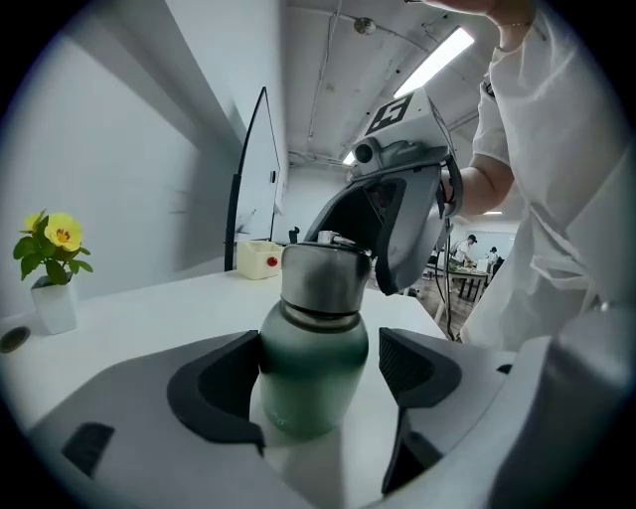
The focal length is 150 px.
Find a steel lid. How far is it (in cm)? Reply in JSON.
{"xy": [321, 278], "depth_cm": 6.4}
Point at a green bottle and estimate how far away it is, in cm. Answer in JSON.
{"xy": [312, 383], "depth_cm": 6.1}
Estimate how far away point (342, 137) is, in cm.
289.1
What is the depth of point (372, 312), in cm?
32.0
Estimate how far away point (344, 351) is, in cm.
6.3
